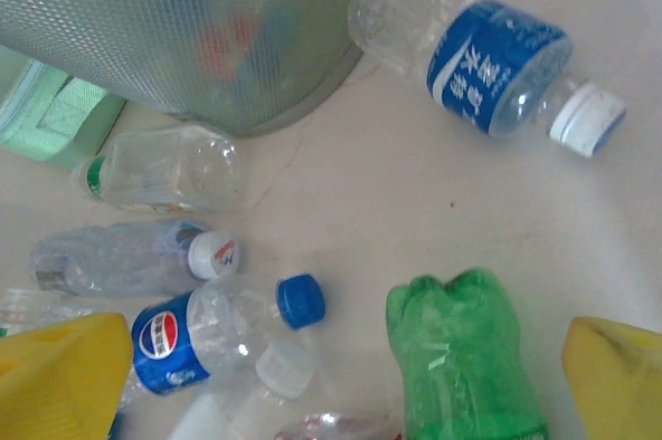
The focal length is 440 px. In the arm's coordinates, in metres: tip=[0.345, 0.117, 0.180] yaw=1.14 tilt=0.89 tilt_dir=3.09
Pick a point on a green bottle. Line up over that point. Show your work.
Green bottle: at (453, 331)
Going straight down, the gripper lands at: (454, 336)
Offset right in the picture ≈ -0.001 m
Offset up in the picture ≈ 0.002 m
Picture right, in the arm's axes = (cos(yaw), sin(yaw)) = (cos(1.14), sin(1.14)) = (0.418, 0.909)
Picture up, in the arm's axes = (-sin(yaw), cos(yaw)) = (-0.909, 0.418)
Move = offset right × picture right + offset up × picture up = -0.001 × (0.418, 0.909) + 0.002 × (-0.909, 0.418) = (-0.002, 0.000) m
New position = tip + move = (0.345, 0.117) + (-0.002, 0.000) = (0.343, 0.117) m
Distance to move = √((-0.002)² + 0.000²) = 0.002 m
Lined up to begin with (within 0.02 m)? 0.002 < 0.02, so yes
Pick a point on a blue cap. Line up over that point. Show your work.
Blue cap: at (300, 296)
Going straight down, the gripper lands at: (454, 336)
Offset right in the picture ≈ -0.092 m
Offset up in the picture ≈ 0.021 m
Picture right, in the arm's axes = (cos(yaw), sin(yaw)) = (cos(1.14), sin(1.14)) = (0.418, 0.909)
Picture up, in the arm's axes = (-sin(yaw), cos(yaw)) = (-0.909, 0.418)
Move = offset right × picture right + offset up × picture up = -0.092 × (0.418, 0.909) + 0.021 × (-0.909, 0.418) = (-0.058, -0.075) m
New position = tip + move = (0.345, 0.117) + (-0.058, -0.075) = (0.287, 0.042) m
Distance to move = √((-0.058)² + (-0.075)²) = 0.095 m
Lined up to begin with (within 0.02 m)? 0.095 ≥ 0.02, so no
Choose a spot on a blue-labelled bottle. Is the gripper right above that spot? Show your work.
Blue-labelled bottle: at (489, 59)
Going straight down, the gripper lands at: (454, 336)
Offset right in the picture ≈ 0.029 m
Offset up in the picture ≈ 0.126 m
Picture right, in the arm's axes = (cos(yaw), sin(yaw)) = (cos(1.14), sin(1.14)) = (0.418, 0.909)
Picture up, in the arm's axes = (-sin(yaw), cos(yaw)) = (-0.909, 0.418)
Move = offset right × picture right + offset up × picture up = 0.029 × (0.418, 0.909) + 0.126 × (-0.909, 0.418) = (-0.102, 0.079) m
New position = tip + move = (0.345, 0.117) + (-0.102, 0.079) = (0.243, 0.196) m
Distance to move = √((-0.102)² + 0.079²) = 0.129 m
Lined up (within 0.02 m)? 0.129 ≥ 0.02, so no
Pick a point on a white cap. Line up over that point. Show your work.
White cap: at (593, 113)
Going straight down, the gripper lands at: (454, 336)
Offset right in the picture ≈ 0.069 m
Offset up in the picture ≈ 0.096 m
Picture right, in the arm's axes = (cos(yaw), sin(yaw)) = (cos(1.14), sin(1.14)) = (0.418, 0.909)
Picture up, in the arm's axes = (-sin(yaw), cos(yaw)) = (-0.909, 0.418)
Move = offset right × picture right + offset up × picture up = 0.069 × (0.418, 0.909) + 0.096 × (-0.909, 0.418) = (-0.058, 0.103) m
New position = tip + move = (0.345, 0.117) + (-0.058, 0.103) = (0.287, 0.220) m
Distance to move = √((-0.058)² + 0.103²) = 0.118 m
Lined up to begin with (within 0.02 m)? 0.118 ≥ 0.02, so no
